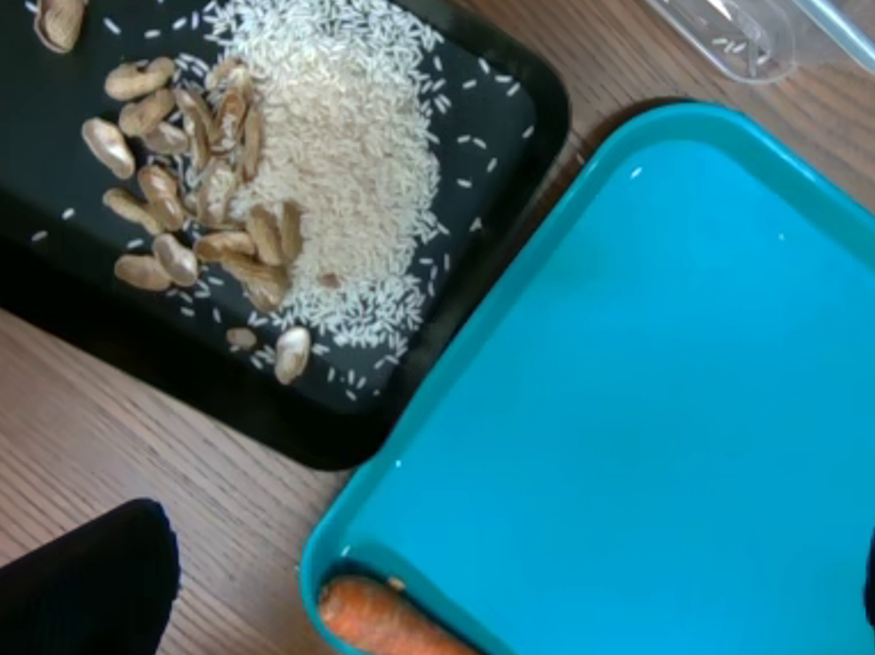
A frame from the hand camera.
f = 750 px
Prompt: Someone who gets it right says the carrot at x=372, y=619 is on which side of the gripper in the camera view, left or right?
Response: left

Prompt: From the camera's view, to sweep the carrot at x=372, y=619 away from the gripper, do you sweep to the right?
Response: no

